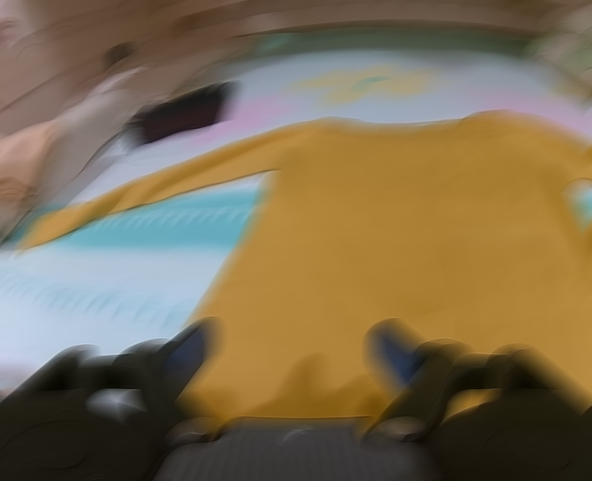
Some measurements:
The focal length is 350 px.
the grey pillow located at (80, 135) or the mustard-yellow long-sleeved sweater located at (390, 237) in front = mustard-yellow long-sleeved sweater
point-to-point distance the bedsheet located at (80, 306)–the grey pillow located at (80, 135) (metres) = 0.455
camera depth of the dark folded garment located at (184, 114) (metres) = 0.645
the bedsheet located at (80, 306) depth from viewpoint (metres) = 0.283
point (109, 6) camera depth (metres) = 0.876
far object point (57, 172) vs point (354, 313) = point (57, 172)
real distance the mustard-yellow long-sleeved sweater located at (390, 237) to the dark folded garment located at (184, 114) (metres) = 0.537
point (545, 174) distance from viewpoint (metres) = 0.326
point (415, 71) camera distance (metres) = 0.700
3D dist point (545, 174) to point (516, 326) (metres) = 0.244
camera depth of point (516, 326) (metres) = 0.194
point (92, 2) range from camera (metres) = 0.800
